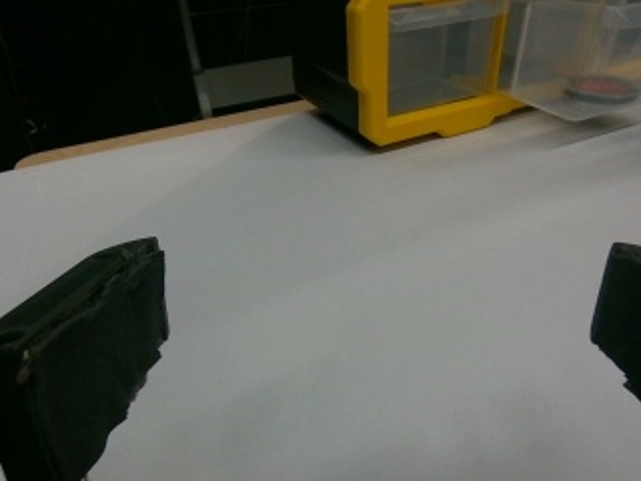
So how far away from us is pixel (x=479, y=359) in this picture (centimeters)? 18.1 cm from the camera.
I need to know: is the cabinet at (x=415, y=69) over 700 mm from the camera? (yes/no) no
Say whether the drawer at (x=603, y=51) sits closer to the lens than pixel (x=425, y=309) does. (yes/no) no
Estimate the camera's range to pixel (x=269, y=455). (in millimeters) 154 mm or so.
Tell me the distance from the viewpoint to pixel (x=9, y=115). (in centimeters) Approximately 106.1 cm.
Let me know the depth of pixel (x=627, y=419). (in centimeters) About 15.3 cm from the camera.
